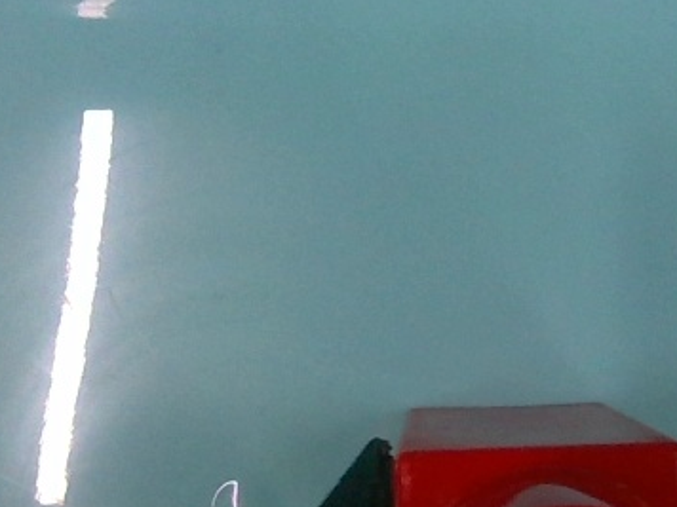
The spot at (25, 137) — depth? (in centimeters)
Approx. 12.6 centimeters.
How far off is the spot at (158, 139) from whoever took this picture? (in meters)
Approx. 0.124 meters.
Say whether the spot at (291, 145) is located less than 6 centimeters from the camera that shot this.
No.
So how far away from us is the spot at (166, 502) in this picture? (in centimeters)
Approx. 11.9 centimeters.
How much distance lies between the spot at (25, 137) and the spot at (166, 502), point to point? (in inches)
Approx. 2.4 inches.
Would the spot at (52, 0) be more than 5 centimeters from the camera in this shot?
Yes.
